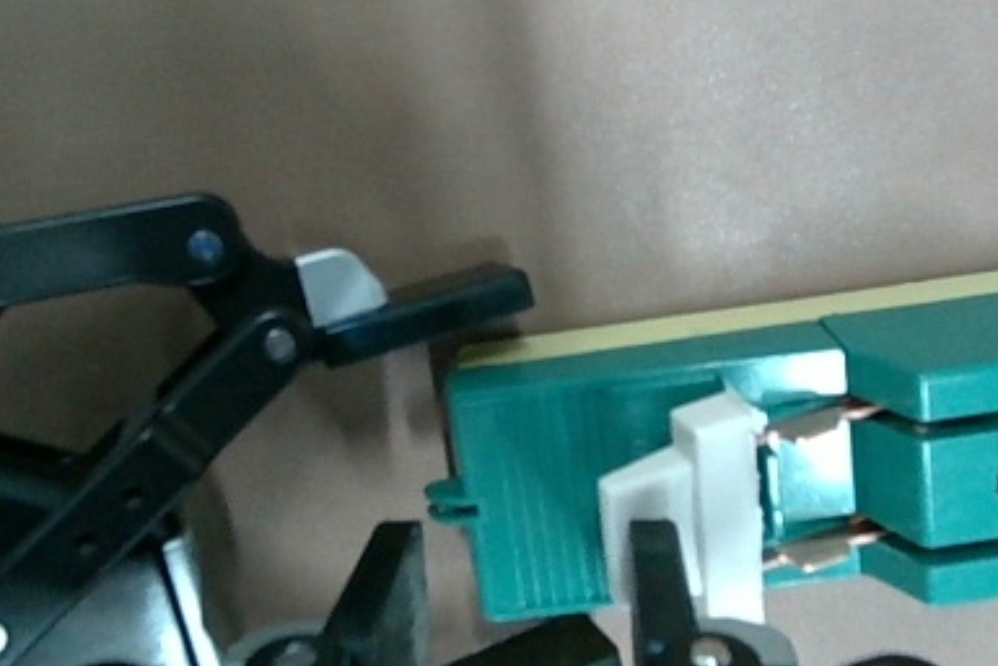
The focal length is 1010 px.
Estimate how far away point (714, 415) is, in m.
0.161
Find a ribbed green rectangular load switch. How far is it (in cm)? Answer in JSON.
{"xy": [957, 452], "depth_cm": 15.5}
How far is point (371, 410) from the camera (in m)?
0.197
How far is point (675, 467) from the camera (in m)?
0.160
